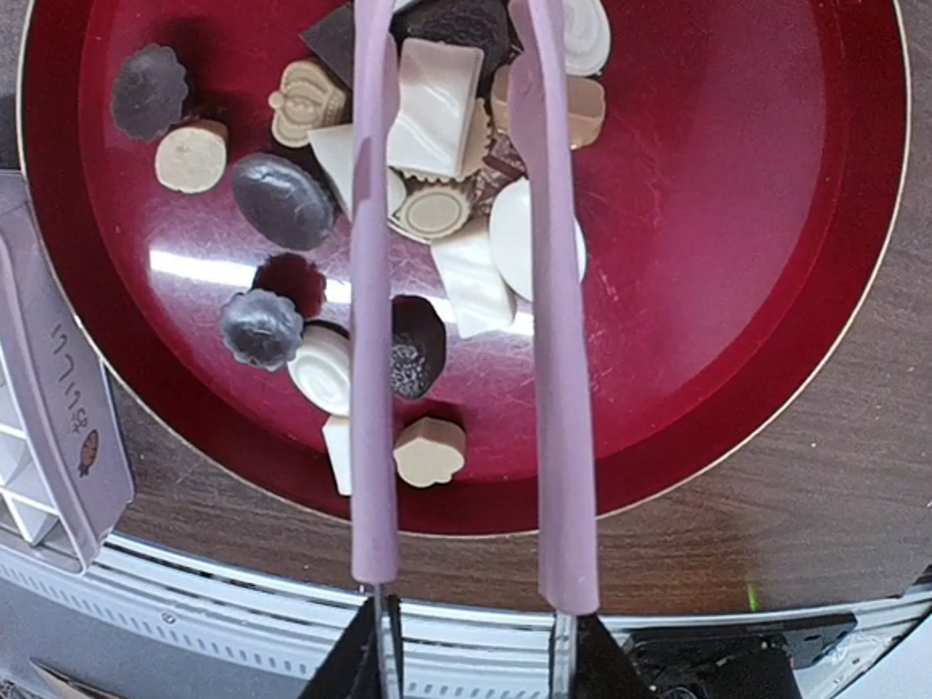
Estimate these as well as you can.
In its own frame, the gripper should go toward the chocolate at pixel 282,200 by 5.7cm to the left and 6.0cm up.
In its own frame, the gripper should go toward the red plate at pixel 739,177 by 9.2cm to the right and 6.7cm up.
